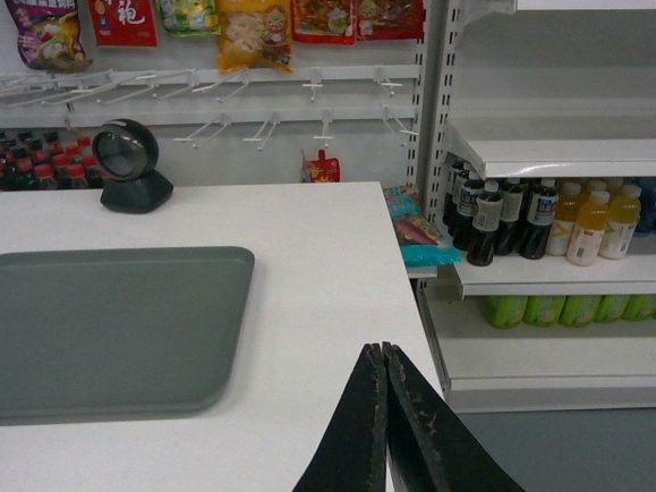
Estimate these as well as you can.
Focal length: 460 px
[request] 30 in — is the point at (475,128) closer than that to the camera? True or false?
[reply] False.
[request] Find which of the point at (462,357) and the point at (37,472) lies farther from the camera.
[reply] point at (462,357)
[request] For this image, determine the depth of the point at (373,94). In inches, please. Leave out the unit.
[reply] 45.4
[request] Is the point at (136,65) nearer to the point the photo was taken from than the point at (154,372)? True or false?
[reply] False.
[request] Estimate the camera's range to the point at (153,35). In inches, please. Leave out the unit.
[reply] 40.7
[request] Distance of the point at (153,35) relative to the point at (37,472) in inches? Leave out the unit.
[reply] 37.8
[request] Not the pixel distance, the real one: how far is the point at (475,128) from the point at (136,65) in inches? Leave out the unit.
[reply] 32.6
